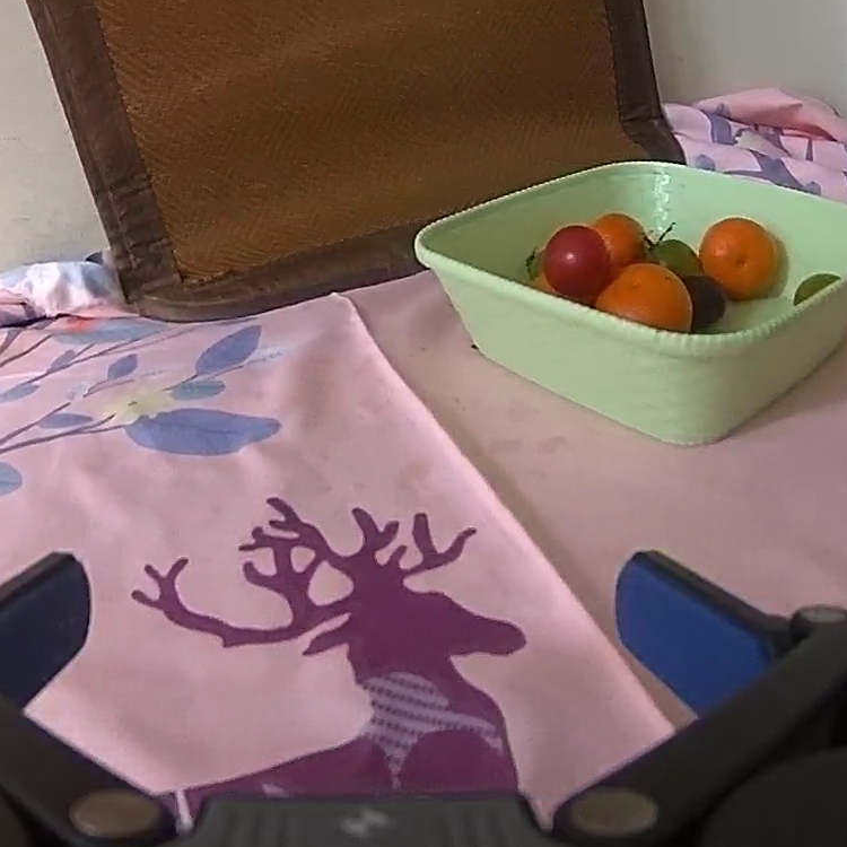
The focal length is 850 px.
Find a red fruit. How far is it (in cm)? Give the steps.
Position in the image: (578, 264)
Edges: (550, 239), (604, 285)
Size in pixels = √((604 − 550)² + (285 − 239)²) = 71 px
Actual size ≈ 2.9 cm
Depth = focal length × actual size ÷ size in pixels = 850 × 2.9 ÷ 71 = 34.7 cm
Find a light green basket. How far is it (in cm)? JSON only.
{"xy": [672, 386], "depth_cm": 26.9}
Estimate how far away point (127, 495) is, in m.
0.308
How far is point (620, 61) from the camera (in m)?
0.537
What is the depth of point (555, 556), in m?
0.251
